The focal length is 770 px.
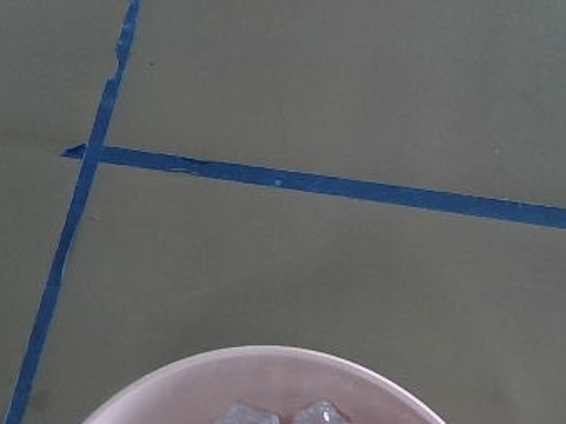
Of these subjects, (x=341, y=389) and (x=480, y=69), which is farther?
(x=480, y=69)

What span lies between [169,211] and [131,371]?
8.7cm

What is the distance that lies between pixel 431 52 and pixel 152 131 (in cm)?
16.3

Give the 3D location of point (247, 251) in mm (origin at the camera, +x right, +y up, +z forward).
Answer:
(-18, -21, 411)

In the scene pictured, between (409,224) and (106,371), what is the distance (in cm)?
17.7

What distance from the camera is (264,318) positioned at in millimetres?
399

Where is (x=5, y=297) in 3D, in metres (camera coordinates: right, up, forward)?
(-0.153, -0.048, 0.446)

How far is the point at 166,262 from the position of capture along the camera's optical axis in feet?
1.388

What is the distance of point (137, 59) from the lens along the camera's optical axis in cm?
46.3

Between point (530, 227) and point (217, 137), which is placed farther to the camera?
point (217, 137)

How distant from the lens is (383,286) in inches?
15.18

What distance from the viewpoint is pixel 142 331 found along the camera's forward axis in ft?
1.366

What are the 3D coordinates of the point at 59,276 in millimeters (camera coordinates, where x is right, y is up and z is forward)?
(-122, -35, 440)

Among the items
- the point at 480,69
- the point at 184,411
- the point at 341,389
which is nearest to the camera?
the point at 341,389

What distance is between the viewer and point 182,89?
44.9 cm

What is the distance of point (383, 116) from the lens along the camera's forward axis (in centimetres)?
40.9

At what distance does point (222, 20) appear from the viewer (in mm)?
453

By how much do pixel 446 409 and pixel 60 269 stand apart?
223 millimetres

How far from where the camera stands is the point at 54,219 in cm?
45.0

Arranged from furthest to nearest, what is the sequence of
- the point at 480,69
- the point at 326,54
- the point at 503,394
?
the point at 326,54 → the point at 480,69 → the point at 503,394

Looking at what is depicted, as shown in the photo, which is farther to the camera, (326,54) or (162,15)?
(162,15)

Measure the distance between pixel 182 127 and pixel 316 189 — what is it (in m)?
0.088

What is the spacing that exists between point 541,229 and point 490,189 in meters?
0.033
